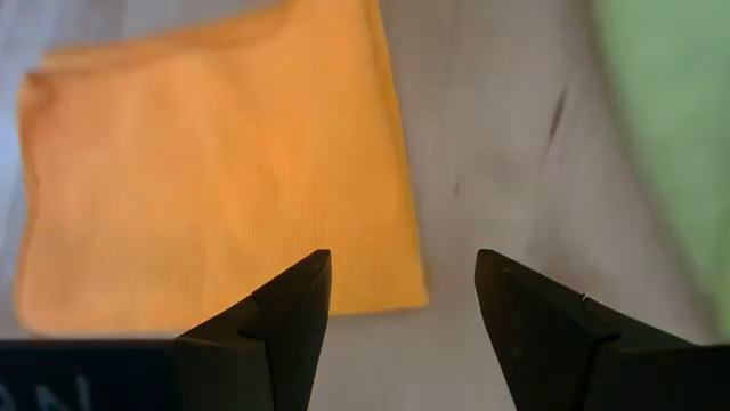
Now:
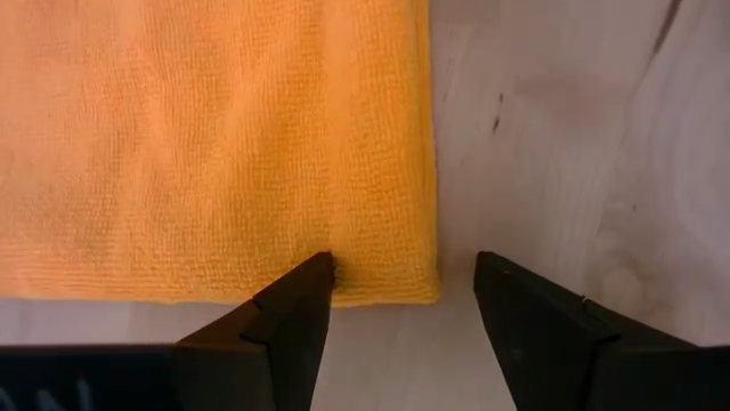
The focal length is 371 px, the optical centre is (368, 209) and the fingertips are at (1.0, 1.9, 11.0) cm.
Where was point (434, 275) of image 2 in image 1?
[423, 287]
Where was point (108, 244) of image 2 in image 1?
[200, 289]
